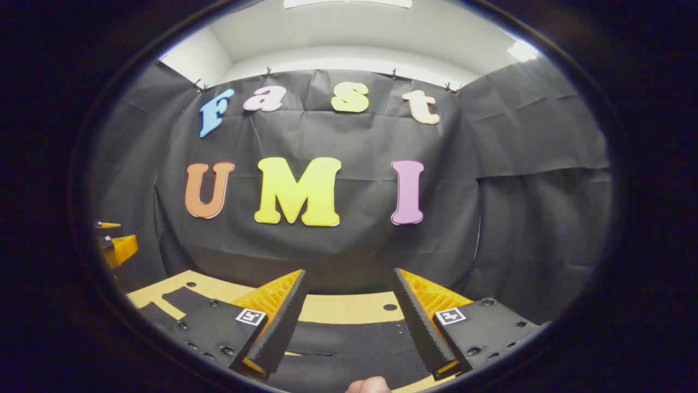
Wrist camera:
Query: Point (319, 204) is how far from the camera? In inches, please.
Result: 26.7 in
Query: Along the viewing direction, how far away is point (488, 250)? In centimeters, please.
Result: 68.3 cm
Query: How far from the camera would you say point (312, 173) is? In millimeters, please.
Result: 693 mm
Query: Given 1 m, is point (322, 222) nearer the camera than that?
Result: yes
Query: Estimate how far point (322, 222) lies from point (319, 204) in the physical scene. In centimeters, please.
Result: 8.0 cm
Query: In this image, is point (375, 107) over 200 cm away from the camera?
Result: no
